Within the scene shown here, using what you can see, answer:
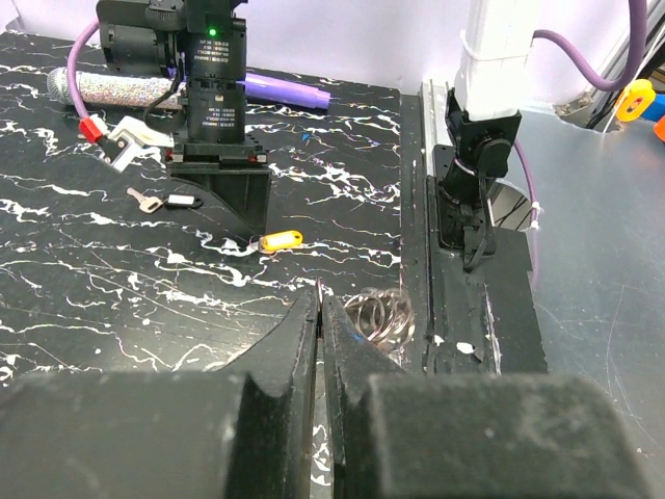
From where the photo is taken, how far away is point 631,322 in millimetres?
463

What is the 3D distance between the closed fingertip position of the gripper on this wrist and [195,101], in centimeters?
29.2

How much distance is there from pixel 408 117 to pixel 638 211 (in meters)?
0.37

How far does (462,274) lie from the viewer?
19.04 inches

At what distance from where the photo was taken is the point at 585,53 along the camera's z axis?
661 millimetres

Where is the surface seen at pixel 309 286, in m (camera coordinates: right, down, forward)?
(-0.017, 0.037, 0.448)

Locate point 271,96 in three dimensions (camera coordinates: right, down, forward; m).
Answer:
(-0.083, -0.246, 0.637)

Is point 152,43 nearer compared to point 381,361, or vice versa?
point 381,361

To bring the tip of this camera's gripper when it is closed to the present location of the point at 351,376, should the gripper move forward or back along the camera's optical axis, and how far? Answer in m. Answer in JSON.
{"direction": "back", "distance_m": 0.074}

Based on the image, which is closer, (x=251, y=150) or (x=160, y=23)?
(x=160, y=23)

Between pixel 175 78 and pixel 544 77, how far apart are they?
636 mm

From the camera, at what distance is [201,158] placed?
38.3 centimetres

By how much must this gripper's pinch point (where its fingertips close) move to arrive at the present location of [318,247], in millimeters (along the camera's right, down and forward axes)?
(-6, -24, 331)

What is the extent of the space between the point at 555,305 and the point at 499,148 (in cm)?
19.2

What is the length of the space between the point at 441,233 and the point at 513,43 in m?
0.22

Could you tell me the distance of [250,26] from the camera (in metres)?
0.68

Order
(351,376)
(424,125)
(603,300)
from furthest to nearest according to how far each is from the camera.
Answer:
1. (424,125)
2. (603,300)
3. (351,376)

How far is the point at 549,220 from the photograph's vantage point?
1.815 feet

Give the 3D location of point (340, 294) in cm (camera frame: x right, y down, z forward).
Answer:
(1.7, 4.6, 44.5)

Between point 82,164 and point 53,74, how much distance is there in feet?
0.50

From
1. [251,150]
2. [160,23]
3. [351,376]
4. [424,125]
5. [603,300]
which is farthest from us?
[424,125]

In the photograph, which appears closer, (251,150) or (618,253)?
(251,150)

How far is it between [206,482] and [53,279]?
0.47m

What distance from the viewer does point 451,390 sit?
0.03m

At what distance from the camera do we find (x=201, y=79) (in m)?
0.36

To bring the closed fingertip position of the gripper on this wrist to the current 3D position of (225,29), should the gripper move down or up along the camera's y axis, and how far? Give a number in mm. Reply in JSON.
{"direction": "up", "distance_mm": 200}

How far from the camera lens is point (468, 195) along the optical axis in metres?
0.52
